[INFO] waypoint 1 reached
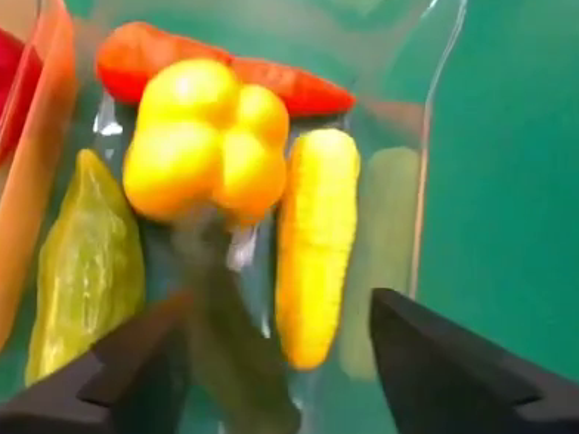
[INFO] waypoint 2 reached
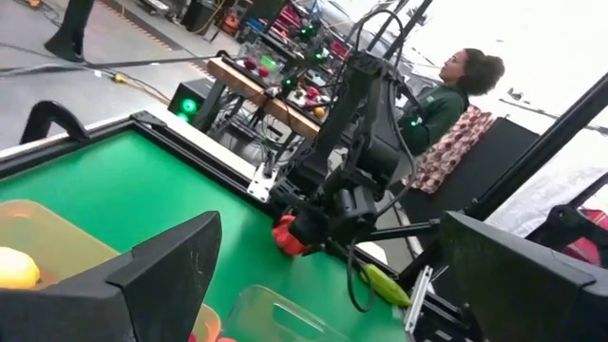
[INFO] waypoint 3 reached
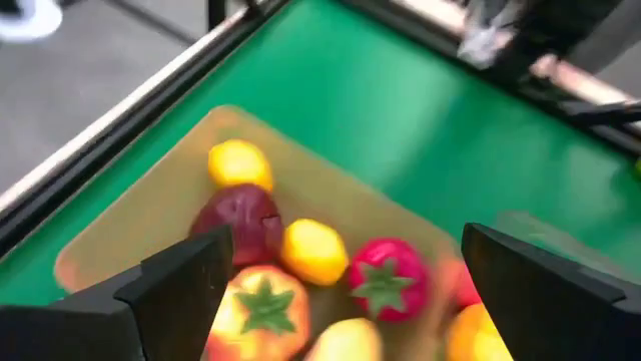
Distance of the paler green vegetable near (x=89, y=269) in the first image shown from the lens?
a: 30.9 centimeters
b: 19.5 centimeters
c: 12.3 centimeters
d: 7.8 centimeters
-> b
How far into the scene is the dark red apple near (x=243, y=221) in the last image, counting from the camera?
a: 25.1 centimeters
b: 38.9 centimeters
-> a
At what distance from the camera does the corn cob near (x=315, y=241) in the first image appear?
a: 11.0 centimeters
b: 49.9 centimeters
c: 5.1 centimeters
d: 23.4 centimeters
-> d
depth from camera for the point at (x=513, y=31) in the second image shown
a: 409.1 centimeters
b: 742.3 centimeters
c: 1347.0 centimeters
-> a
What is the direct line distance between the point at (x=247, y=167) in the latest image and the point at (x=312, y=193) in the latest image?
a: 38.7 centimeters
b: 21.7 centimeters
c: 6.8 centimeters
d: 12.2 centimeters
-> c
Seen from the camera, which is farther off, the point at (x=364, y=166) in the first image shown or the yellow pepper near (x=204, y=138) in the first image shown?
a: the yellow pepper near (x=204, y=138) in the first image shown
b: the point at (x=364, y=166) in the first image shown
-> b
